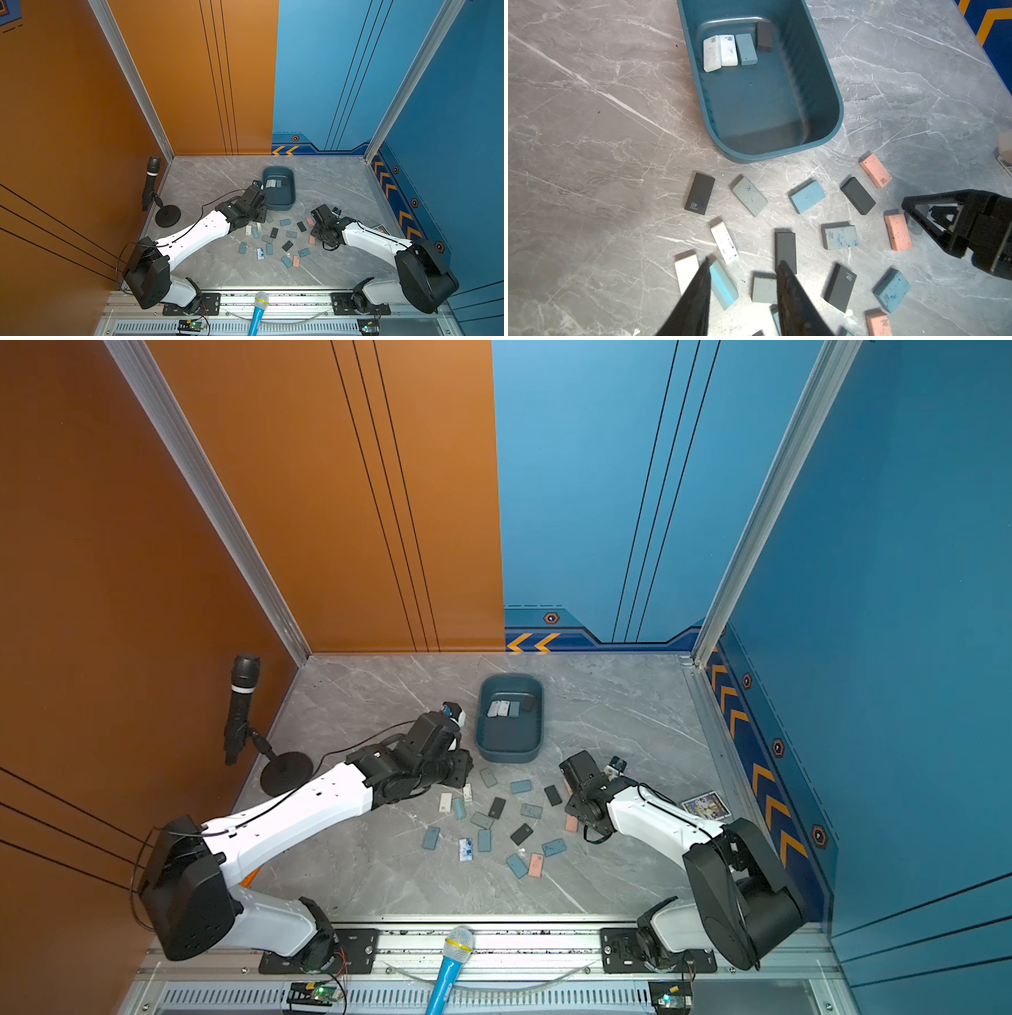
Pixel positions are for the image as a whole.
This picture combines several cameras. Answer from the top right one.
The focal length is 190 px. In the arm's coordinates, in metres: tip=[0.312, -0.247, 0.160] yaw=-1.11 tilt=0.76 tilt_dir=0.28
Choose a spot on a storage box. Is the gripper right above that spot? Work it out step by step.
Storage box: at (758, 102)
Going straight down, the gripper lands at: (726, 242)
Offset right in the picture ≈ 0.044 m
Offset up in the picture ≈ 0.180 m
Picture right, in the arm's axes = (cos(yaw), sin(yaw)) = (cos(-1.11), sin(-1.11)) = (0.445, -0.896)
Picture up, in the arm's axes = (-sin(yaw), cos(yaw)) = (0.896, 0.445)
Move = offset right × picture right + offset up × picture up = 0.044 × (0.445, -0.896) + 0.180 × (0.896, 0.445) = (0.181, 0.041) m
Goal = tip + move = (0.312, -0.247) + (0.181, 0.041) = (0.493, -0.206) m
Length of the move = √(0.181² + 0.041²) = 0.186 m
Lined up (within 0.02 m)? 0.186 ≥ 0.02, so no
